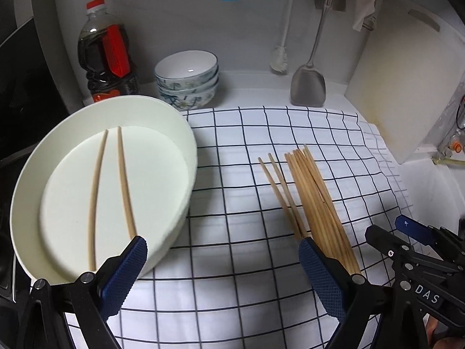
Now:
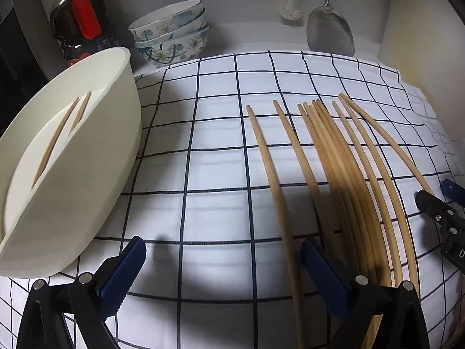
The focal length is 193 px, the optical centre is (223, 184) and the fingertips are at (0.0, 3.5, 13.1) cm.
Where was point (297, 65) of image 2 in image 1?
[283, 120]
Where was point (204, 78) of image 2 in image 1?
[219, 128]
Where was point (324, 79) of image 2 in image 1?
[301, 130]
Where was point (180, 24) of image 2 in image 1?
[203, 82]
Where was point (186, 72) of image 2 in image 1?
[205, 122]
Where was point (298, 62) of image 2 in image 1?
[284, 117]
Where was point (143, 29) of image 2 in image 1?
[173, 81]
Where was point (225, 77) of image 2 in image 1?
[234, 129]
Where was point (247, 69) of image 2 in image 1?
[249, 123]
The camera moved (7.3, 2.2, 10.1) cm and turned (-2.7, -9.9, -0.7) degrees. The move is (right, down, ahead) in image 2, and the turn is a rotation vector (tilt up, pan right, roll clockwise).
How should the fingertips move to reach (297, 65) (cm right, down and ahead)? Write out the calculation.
Match in image 1: (283, 120)
Lens distortion: too large to triangulate
Depth by eye ≈ 20.4 cm
Right of the camera ≈ 9.7 cm
Down from the camera ≈ -15.5 cm
Offset = (right, down, depth) - fingertips = (9.7, -15.5, 20.4) - (0.0, 3.5, 13.1) = (9.7, -19.0, 7.3) cm
If I closed now, would that point be between the fingertips? no
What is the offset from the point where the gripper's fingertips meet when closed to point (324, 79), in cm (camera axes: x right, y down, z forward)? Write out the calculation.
Match in image 1: (301, 130)
Lens distortion: too large to triangulate
Depth by eye ≈ 19.8 cm
Right of the camera ≈ 13.2 cm
Down from the camera ≈ -13.7 cm
Offset = (right, down, depth) - fingertips = (13.2, -13.7, 19.8) - (0.0, 3.5, 13.1) = (13.2, -17.2, 6.7) cm
If I closed now, would that point be between the fingertips? no
